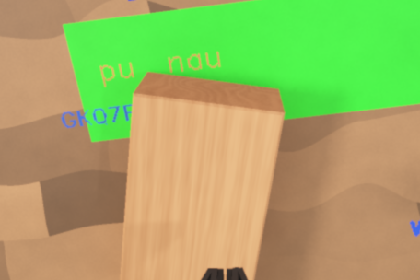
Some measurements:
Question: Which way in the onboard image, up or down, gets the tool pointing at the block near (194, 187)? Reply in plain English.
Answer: In the wrist camera frame, the gripper points at the block near (194, 187) by going up.

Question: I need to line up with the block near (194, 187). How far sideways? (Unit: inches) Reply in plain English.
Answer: Taken left-right from the claw, the block near (194, 187) is located 0.5 inches left.

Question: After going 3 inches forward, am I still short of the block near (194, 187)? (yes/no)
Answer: No.

